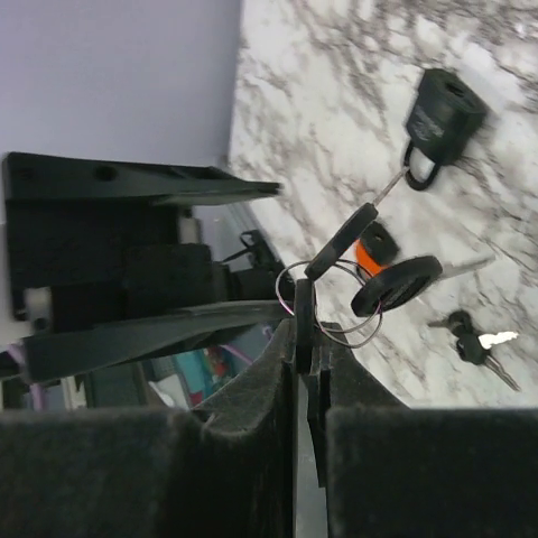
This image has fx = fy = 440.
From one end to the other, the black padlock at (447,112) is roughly 0.087 meters.
